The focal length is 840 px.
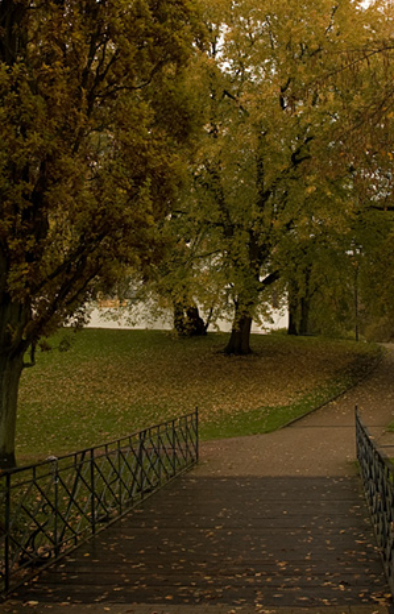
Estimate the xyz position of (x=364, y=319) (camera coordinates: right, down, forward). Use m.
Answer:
(10.36, 0.73, 52.43)

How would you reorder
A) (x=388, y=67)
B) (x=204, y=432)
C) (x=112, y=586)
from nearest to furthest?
(x=388, y=67) < (x=112, y=586) < (x=204, y=432)

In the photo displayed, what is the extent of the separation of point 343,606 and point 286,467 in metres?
9.24

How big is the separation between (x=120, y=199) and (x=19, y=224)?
1583 millimetres

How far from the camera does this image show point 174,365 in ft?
97.3

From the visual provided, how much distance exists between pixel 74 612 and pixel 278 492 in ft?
21.6

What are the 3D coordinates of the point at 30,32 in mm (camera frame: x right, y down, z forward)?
(-2523, -4159, 12446)

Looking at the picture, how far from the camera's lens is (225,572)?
8673mm

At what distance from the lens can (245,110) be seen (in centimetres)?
2658

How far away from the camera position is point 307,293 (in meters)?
29.7

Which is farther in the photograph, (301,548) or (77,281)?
(77,281)

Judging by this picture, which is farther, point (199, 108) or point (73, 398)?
point (73, 398)

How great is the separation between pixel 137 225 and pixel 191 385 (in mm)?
14017

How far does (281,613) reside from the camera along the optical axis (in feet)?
23.5

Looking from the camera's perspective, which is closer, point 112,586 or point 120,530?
point 112,586

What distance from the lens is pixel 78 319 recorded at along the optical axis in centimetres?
1531

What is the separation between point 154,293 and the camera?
30.3 m

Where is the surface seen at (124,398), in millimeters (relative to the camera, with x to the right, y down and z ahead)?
(-2168, 2701, 25770)

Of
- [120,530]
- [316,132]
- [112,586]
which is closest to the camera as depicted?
[112,586]

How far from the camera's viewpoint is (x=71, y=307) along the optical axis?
13.8m

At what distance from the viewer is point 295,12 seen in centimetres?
2618

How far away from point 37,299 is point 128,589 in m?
6.30

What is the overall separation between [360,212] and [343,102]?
629 cm
